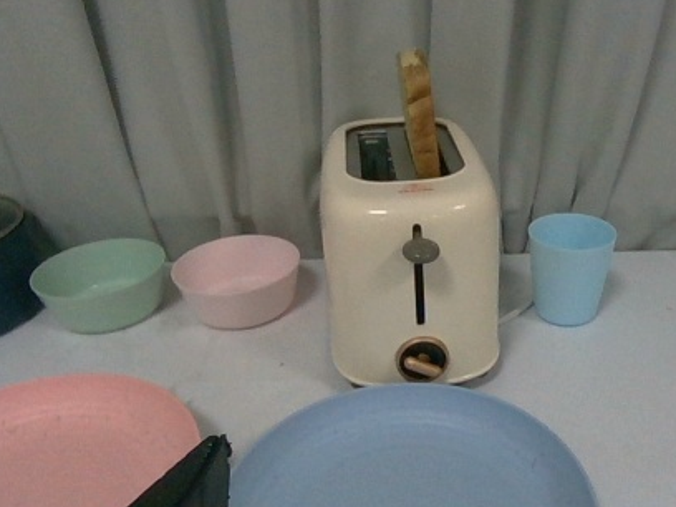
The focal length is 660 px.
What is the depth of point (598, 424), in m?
0.486
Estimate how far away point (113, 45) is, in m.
0.585
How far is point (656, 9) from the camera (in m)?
0.555
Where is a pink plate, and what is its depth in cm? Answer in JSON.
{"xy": [4, 481], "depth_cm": 44.4}
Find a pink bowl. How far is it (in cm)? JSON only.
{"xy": [249, 299], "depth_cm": 58.1}
